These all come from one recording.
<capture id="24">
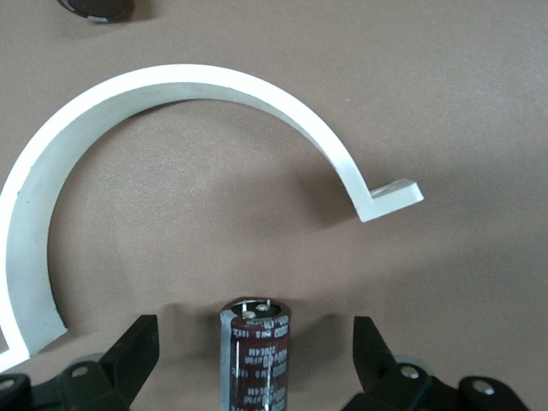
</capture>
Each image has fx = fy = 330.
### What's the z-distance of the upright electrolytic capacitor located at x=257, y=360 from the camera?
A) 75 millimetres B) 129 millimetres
B

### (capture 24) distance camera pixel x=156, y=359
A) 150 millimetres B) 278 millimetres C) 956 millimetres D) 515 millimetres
A

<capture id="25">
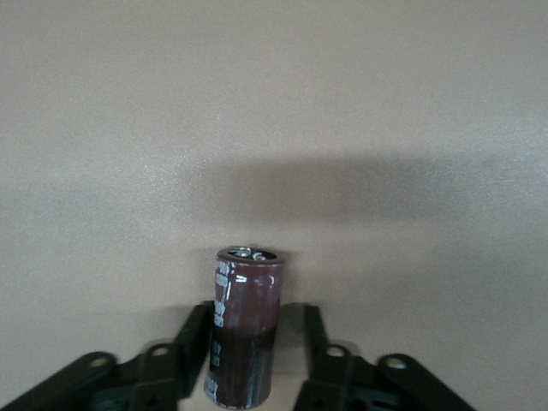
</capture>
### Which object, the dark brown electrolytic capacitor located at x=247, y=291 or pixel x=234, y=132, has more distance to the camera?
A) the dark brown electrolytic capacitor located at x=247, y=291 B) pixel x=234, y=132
B

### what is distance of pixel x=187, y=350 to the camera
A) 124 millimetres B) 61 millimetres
A

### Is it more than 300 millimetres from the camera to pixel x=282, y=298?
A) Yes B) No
B

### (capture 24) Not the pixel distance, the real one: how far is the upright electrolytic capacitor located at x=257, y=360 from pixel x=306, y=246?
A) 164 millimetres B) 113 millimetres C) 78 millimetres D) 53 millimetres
D

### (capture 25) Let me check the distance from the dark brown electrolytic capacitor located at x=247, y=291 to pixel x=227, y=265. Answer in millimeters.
13 millimetres

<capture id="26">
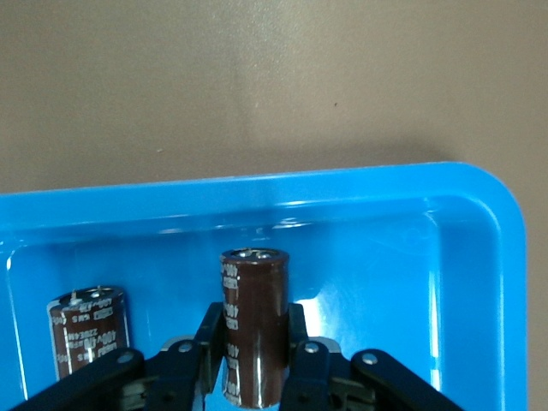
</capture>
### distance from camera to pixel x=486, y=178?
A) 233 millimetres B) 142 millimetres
B

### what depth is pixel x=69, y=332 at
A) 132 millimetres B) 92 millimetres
A

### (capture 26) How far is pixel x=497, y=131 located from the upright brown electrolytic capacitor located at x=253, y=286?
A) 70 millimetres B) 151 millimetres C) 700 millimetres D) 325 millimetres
B

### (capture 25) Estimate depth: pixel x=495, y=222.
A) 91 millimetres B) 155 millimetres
B

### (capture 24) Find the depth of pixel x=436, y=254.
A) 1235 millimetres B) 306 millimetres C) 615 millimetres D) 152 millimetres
D

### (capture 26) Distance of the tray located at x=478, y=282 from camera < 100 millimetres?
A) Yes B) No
B

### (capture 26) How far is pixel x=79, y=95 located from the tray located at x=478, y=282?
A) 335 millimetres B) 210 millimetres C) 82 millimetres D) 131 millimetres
B

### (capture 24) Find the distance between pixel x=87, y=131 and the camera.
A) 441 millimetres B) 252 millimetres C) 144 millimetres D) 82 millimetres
C

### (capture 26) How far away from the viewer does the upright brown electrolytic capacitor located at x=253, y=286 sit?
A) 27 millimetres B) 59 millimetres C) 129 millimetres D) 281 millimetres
C

